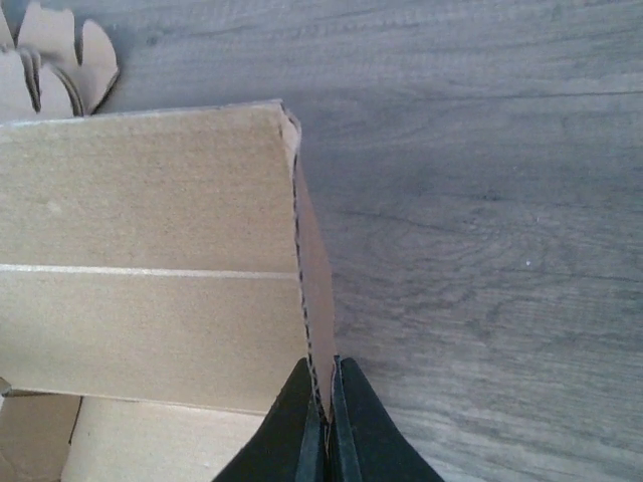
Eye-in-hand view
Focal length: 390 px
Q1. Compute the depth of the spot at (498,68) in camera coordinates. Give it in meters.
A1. About 0.266 meters.

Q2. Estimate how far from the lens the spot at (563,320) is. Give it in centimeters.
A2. About 20.2 centimeters.

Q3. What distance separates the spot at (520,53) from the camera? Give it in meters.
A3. About 0.266 meters.

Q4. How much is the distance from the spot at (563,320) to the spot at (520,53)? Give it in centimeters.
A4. About 18.2 centimeters.

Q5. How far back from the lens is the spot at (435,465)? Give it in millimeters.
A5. About 193 millimeters.

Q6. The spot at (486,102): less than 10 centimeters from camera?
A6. Nope.

